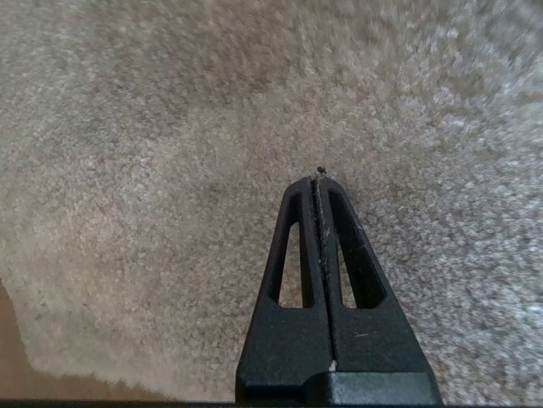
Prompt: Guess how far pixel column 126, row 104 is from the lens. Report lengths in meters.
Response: 0.160m

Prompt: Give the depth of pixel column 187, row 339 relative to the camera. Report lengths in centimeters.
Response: 16.3cm

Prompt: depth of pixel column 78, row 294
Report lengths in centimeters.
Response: 20.4cm

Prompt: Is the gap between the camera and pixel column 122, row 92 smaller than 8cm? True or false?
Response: false

